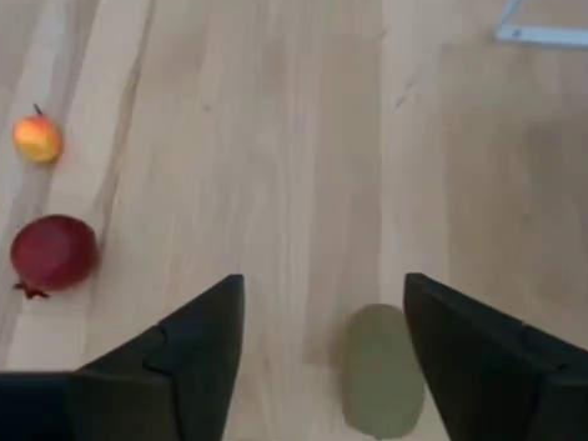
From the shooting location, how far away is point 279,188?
0.286 meters

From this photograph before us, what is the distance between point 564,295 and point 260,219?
210mm

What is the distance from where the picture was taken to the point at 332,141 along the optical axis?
0.297 m

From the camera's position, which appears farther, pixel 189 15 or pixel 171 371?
pixel 189 15

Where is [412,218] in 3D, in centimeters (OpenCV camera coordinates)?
(8.2, -0.2, 28.2)

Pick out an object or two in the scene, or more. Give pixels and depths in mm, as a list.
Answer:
- olive-brown fruit (381,369): 214 mm

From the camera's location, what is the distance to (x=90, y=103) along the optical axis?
0.986 ft

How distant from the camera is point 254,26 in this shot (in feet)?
1.064

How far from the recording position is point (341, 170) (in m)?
0.291

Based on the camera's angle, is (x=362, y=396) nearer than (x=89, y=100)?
Yes

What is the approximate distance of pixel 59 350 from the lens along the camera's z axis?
0.821 feet

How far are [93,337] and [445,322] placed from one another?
24.0 cm

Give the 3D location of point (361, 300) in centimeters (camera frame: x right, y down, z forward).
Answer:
(4.4, 5.2, 26.5)

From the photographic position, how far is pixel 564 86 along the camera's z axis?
31.5 centimetres

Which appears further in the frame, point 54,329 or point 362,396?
point 54,329

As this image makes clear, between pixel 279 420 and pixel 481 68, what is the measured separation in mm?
298

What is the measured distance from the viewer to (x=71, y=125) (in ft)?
0.967

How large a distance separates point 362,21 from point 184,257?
236 millimetres
